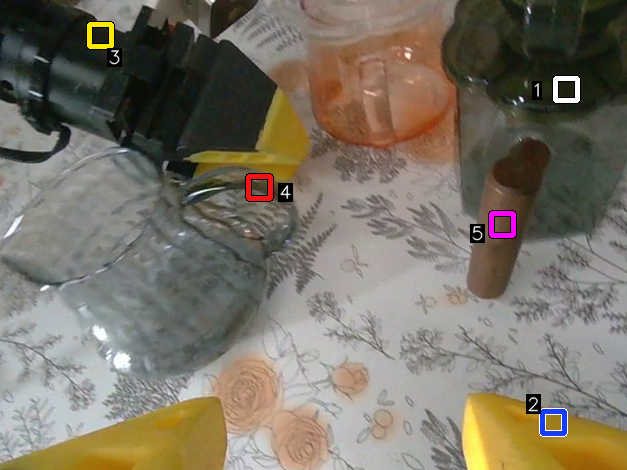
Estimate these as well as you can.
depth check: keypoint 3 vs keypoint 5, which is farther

keypoint 3

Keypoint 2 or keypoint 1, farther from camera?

keypoint 1

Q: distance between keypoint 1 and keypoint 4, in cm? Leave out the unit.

14.8

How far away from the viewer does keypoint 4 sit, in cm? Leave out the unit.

24.5

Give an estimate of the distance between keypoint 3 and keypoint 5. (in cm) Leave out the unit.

20.6

